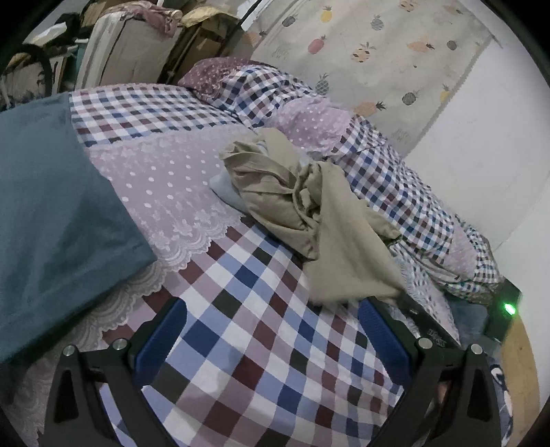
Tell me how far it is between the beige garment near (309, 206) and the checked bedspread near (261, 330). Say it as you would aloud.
one hundred sixty-nine millimetres

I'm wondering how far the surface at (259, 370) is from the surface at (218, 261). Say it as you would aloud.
one hundred twenty-three millimetres

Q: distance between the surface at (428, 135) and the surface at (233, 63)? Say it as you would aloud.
one thousand forty-nine millimetres

